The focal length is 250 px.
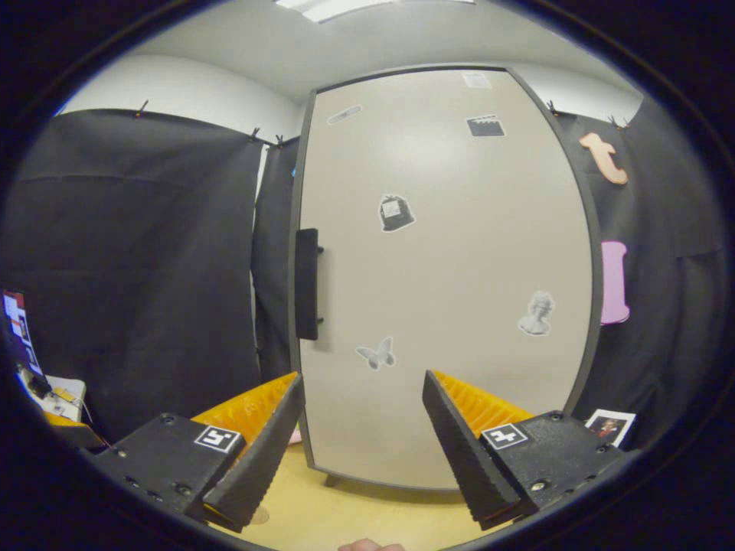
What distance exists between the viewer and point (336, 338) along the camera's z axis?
0.29 meters

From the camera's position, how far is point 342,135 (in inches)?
12.17

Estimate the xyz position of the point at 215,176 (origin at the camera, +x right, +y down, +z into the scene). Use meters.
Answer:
(-0.699, -0.531, 0.892)

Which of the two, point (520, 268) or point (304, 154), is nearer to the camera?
point (520, 268)

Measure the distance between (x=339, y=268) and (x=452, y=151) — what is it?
214 mm

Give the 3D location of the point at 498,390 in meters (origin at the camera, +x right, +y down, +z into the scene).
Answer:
(0.144, 0.140, 0.212)

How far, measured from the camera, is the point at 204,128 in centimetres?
80.3

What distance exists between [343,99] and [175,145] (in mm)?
971

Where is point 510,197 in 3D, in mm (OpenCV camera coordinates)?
(150, -94, 214)

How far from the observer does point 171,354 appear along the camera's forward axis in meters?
0.67

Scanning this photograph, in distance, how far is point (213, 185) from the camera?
0.89 meters

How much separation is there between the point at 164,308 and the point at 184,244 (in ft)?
0.99

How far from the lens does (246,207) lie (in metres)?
1.04

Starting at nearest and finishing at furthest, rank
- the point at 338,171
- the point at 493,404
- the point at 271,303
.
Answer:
the point at 493,404 < the point at 338,171 < the point at 271,303

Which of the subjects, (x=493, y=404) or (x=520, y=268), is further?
(x=520, y=268)

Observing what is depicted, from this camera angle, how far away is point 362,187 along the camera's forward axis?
28.9cm

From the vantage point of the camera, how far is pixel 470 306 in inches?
9.11

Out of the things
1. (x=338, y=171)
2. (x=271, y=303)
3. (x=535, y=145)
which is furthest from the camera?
(x=271, y=303)

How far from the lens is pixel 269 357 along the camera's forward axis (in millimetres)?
964

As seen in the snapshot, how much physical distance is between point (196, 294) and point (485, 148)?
40.98 inches

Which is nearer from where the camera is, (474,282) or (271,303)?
(474,282)

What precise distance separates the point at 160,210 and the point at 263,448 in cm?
106.6

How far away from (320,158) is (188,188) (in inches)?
34.06
